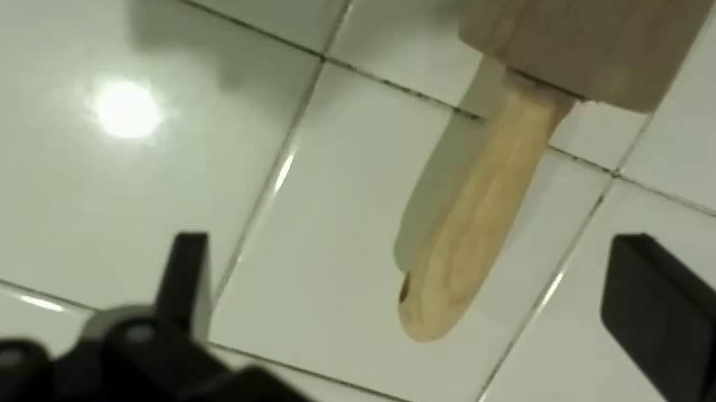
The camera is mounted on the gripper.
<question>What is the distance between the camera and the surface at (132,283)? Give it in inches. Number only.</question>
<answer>9.8</answer>
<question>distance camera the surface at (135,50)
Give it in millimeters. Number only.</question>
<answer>219</answer>
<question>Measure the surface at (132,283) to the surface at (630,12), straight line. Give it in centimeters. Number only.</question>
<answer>17.2</answer>
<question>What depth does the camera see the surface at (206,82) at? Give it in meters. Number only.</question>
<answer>0.227</answer>
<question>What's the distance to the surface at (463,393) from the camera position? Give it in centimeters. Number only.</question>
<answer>29.4</answer>
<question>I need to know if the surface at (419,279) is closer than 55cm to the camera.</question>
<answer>Yes.</answer>
